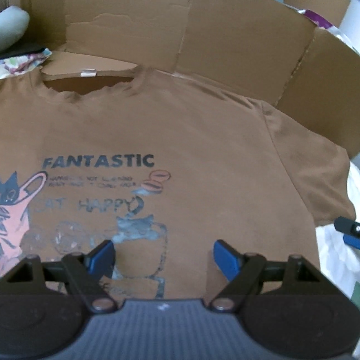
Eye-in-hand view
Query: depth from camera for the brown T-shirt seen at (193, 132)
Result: 24.2 centimeters
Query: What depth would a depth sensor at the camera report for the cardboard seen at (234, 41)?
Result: 29.0 centimeters
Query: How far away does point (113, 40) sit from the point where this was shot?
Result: 35.2 centimeters
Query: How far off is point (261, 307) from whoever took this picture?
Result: 5.2 centimeters
